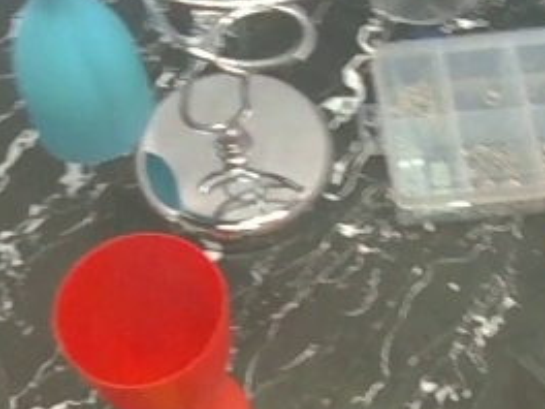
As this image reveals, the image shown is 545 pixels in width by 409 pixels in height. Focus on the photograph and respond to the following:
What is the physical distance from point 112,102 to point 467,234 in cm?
25.9

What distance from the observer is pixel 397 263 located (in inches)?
24.28

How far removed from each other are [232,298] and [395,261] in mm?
115

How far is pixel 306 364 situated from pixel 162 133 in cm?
20.8

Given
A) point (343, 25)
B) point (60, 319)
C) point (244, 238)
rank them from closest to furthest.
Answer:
point (60, 319), point (244, 238), point (343, 25)

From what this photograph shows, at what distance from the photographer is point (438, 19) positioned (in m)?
0.527

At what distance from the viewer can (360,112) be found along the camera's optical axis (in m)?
0.684

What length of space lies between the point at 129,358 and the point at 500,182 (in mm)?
278

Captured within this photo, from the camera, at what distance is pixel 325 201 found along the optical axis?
0.645 meters

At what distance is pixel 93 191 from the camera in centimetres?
66.2

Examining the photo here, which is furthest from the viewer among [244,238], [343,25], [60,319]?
[343,25]

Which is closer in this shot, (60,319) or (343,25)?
(60,319)

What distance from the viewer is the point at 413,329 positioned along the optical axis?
591 mm

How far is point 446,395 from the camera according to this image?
1.856ft

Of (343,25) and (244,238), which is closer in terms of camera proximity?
(244,238)

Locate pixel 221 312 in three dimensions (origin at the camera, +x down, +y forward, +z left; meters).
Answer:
(0.052, 0.420, 0.024)

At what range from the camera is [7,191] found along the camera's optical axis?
66.7 cm

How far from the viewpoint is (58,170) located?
0.673 metres

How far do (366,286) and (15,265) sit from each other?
24.8 cm

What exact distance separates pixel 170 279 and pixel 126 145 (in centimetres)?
14.1

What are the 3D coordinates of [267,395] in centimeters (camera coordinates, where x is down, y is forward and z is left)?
(12.4, 57.2, 0.3)

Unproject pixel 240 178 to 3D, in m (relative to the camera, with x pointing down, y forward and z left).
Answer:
(-0.017, 0.647, 0.023)
